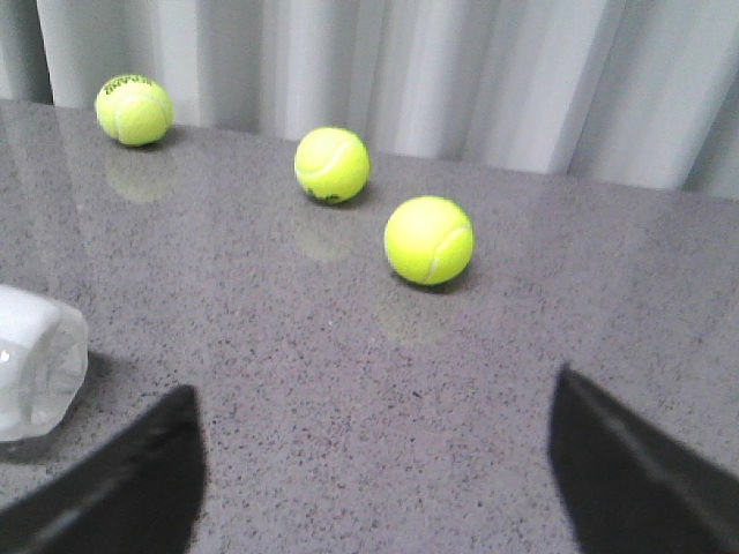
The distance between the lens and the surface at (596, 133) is 64.8 cm.
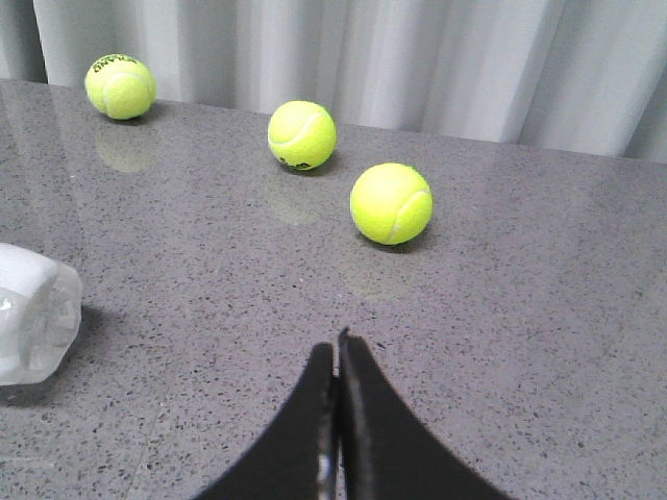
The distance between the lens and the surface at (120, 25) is 59.3 cm.
